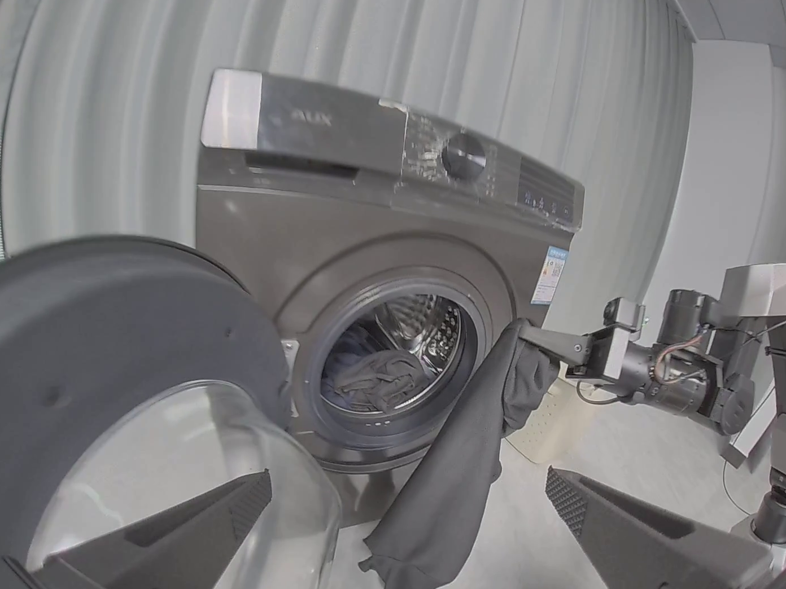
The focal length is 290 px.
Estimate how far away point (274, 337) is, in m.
0.277
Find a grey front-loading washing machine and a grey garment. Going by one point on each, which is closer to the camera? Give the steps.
Grey front-loading washing machine: pixel (370, 221), depth ~ 33.6 cm
Grey garment: pixel (381, 381), depth ~ 62.6 cm
Depths: 33.6 < 62.6
Closer: grey front-loading washing machine
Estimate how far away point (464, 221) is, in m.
0.387
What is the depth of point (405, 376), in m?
0.604
